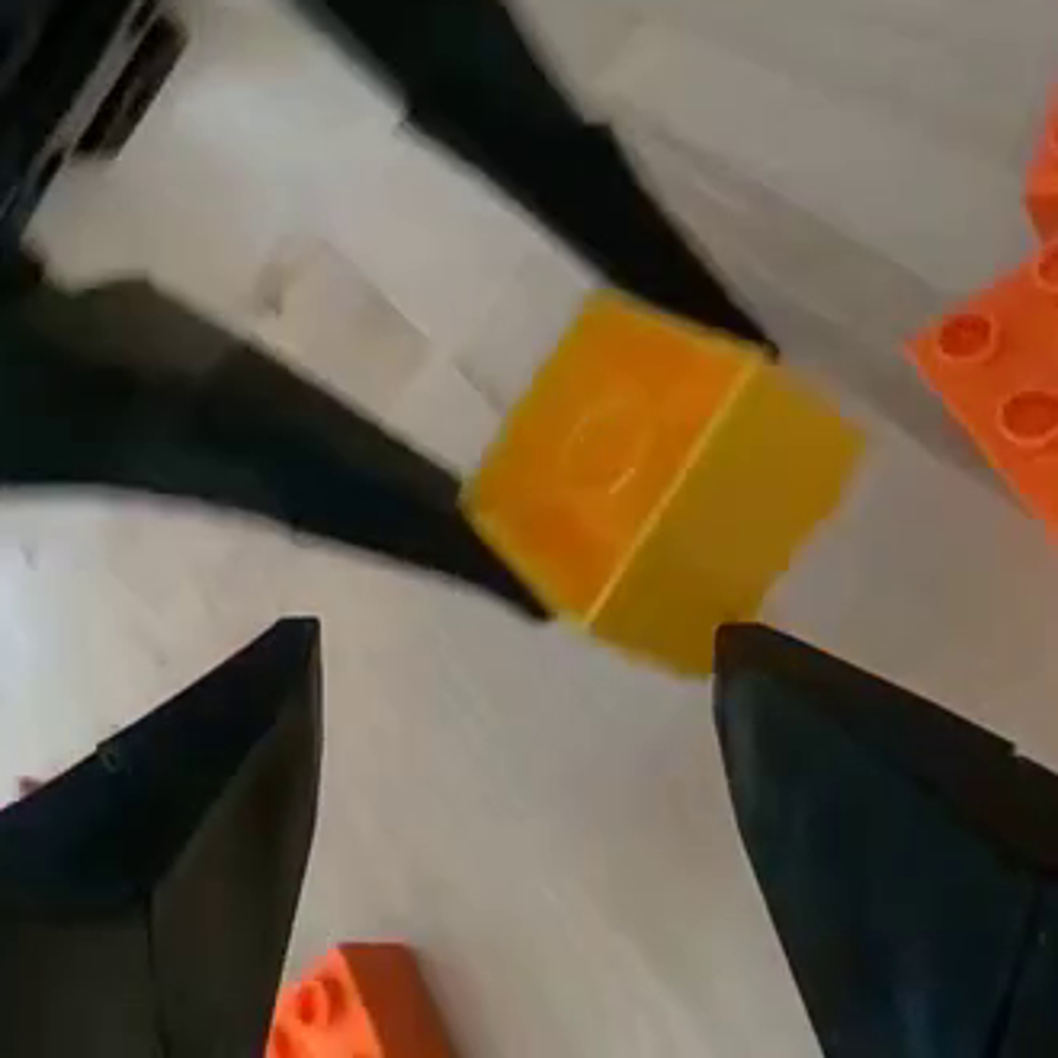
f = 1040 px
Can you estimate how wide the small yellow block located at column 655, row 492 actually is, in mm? My estimate is 34 mm.
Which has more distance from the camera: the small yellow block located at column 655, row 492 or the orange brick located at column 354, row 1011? That would be the orange brick.
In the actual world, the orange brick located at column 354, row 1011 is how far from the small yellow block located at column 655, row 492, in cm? approx 13.1 cm
